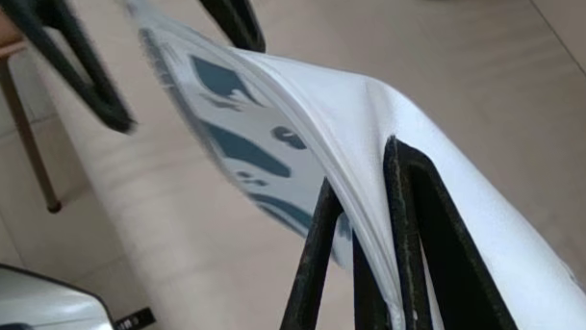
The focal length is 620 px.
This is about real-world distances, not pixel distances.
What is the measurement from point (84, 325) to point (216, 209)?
57.4 cm

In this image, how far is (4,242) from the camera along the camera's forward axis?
1.21 meters

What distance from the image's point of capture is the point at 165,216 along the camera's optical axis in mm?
392

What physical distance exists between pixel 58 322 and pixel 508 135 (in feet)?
2.26

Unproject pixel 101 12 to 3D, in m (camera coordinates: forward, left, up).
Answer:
(0.444, 0.133, 0.107)

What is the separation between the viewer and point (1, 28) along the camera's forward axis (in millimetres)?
790

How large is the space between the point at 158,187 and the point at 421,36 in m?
0.23

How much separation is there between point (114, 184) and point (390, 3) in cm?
24.5

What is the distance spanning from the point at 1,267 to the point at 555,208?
80.1 centimetres

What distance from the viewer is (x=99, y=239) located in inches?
48.03

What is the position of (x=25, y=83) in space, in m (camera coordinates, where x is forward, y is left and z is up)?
(1.349, 0.565, 0.174)

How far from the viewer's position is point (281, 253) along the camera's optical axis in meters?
0.38

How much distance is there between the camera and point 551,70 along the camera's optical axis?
468 mm

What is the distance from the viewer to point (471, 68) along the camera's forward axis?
1.507 feet

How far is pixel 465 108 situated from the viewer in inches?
17.40

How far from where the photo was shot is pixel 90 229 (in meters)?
1.23

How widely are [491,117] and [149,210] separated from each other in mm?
245

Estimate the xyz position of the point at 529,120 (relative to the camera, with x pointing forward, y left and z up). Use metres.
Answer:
(0.443, -0.172, 0.032)
